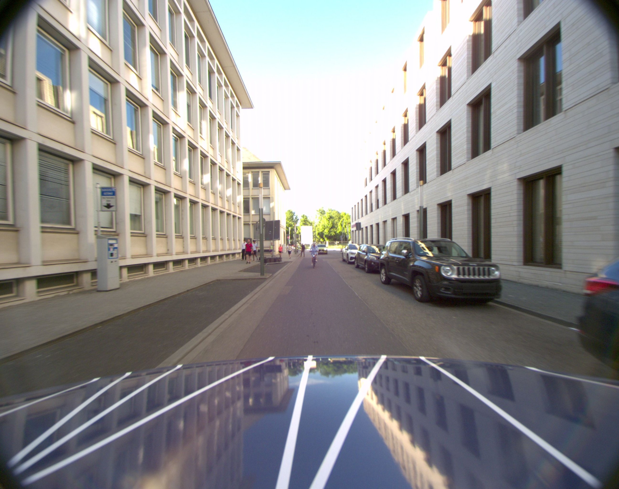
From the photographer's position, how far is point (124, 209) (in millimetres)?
7737

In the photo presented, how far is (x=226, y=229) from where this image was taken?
16.8m

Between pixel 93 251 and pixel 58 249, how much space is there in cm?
93

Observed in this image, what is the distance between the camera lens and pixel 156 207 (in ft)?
33.5

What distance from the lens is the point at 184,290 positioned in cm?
759

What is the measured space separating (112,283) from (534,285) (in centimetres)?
1318

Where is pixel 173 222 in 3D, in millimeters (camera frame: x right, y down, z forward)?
(-6622, -1163, 10464)

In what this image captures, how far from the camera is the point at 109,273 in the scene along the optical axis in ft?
21.3

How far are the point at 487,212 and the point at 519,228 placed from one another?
1.91 meters

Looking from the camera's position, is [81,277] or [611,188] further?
[81,277]

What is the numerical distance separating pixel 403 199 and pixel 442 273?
43.8ft

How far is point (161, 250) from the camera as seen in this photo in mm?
9959

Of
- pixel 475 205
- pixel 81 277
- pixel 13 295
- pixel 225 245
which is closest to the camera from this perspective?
pixel 13 295

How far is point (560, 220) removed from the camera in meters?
6.62

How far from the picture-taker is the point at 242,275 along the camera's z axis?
1121 centimetres

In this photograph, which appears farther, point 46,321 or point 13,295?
point 13,295

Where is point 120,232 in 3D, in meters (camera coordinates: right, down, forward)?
(-6.71, -0.50, 7.67)

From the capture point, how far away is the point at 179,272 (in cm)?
1107

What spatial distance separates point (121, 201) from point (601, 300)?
440 inches

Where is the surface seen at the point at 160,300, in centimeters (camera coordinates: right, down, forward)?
(-428, 153, 620)

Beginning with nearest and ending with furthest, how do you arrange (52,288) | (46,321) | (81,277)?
(46,321) → (52,288) → (81,277)

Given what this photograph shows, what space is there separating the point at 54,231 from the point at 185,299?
379 centimetres

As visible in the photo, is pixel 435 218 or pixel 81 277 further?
pixel 435 218
